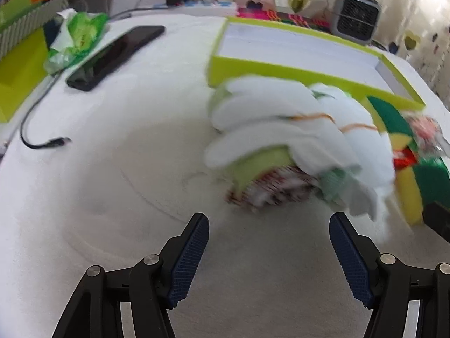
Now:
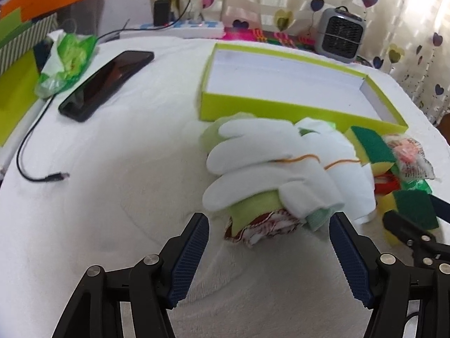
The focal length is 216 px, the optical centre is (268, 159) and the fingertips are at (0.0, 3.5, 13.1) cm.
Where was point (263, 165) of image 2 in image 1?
[273, 121]
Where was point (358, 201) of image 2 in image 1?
[376, 167]
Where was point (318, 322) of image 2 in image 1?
[326, 306]
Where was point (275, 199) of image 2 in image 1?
[285, 155]
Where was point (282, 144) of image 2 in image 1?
[294, 100]
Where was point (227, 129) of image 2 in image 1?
[235, 87]
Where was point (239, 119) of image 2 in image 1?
[249, 78]
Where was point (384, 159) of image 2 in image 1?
[401, 131]
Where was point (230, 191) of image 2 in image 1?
[235, 147]
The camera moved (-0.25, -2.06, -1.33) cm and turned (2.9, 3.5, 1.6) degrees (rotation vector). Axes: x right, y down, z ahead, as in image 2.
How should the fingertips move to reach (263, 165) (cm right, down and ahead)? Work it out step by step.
Match in image 1: (273, 121)
Lens distortion: small
Corrected for the turn = (273, 121) rotated by (-2.9, -3.5, -1.6) degrees = (259, 132)
Disparity in y = 132 - 165 = -33 px
Pixels from centre = 132 - 159 = -27 px
Depth = (focal length * move down - pixels from centre * move ahead) / disparity = (216 * (-2.06) - (-27) * (-1.33)) / (-33) = (-444.96 - 35.91) / (-33) = -480.87 / (-33) = 14.6 cm
Right of the camera = (x - centre x) * depth / focal length = (263 - 268) * 14.6 / 216 = -0.3 cm
Down from the camera = (y - centre y) * depth / focal length = (165 - 159) * 14.6 / 216 = 0.4 cm
Offset = (right, down, depth) - fingertips = (-0.3, 0.4, 14.6) - (0.0, 3.5, 13.1) = (-0.3, -3.1, 1.5) cm
Would the fingertips close on that exact spot? no
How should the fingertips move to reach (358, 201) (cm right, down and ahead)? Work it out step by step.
Match in image 1: (376, 167)
Lens distortion: too large to triangulate
Depth by eye ≈ 15.2 cm
Right of the camera ≈ 6.9 cm
Down from the camera ≈ 3.2 cm
Offset = (right, down, depth) - fingertips = (6.9, 3.2, 15.2) - (0.0, 3.5, 13.1) = (6.9, -0.3, 2.1) cm
Would the fingertips close on that exact spot? no
